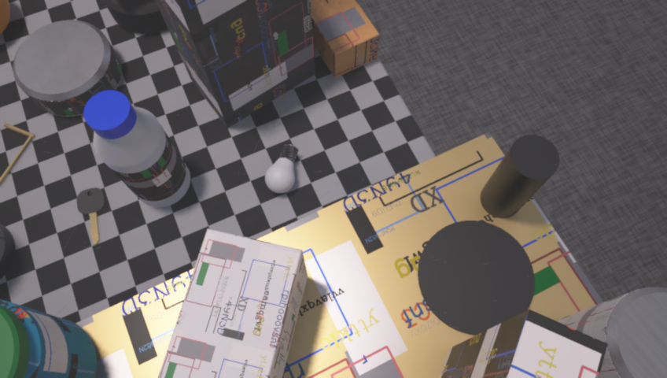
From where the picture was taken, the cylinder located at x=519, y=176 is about 37 cm away.
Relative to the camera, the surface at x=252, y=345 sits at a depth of 33 cm.
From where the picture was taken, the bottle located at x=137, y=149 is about 37 cm away.
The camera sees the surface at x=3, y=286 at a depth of 43 cm.
